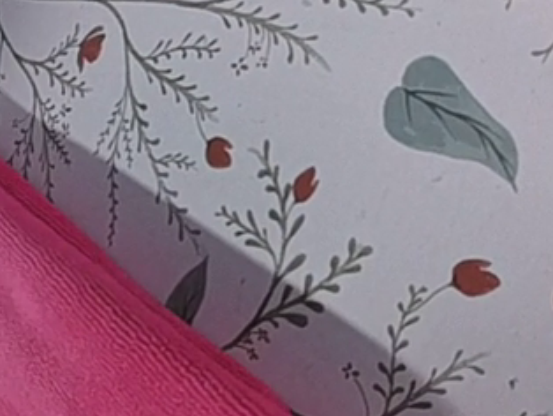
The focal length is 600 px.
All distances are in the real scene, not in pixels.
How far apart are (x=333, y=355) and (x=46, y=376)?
0.262 ft

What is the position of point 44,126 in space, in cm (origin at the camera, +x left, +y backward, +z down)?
(8.1, -20.0, -3.0)

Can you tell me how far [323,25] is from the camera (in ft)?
0.43

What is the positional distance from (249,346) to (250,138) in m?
0.05

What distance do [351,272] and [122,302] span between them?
54 millimetres

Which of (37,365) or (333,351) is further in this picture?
(37,365)

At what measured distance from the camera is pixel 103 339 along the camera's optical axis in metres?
0.13

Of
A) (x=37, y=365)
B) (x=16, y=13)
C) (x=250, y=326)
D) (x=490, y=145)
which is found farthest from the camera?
(x=16, y=13)

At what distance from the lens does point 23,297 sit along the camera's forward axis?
0.15 meters

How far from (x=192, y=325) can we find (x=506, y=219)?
7.5cm

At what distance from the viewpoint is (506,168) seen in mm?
100

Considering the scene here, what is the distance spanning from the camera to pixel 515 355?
0.09 metres

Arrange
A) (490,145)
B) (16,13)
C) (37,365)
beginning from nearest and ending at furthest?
(490,145)
(37,365)
(16,13)

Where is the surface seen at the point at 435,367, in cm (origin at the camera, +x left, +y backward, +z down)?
(-2.8, -10.0, 2.8)

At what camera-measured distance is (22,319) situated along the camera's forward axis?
0.16m

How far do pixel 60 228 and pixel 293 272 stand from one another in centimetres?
8.4

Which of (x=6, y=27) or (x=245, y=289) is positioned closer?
(x=245, y=289)

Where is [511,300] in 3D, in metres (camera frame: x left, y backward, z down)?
(-0.039, -0.094, 0.015)

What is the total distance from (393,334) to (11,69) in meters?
0.20

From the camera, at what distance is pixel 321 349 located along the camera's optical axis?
4.52 inches

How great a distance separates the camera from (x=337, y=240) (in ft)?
0.39

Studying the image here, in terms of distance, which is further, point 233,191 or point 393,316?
point 233,191

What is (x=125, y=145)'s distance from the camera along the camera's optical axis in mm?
167
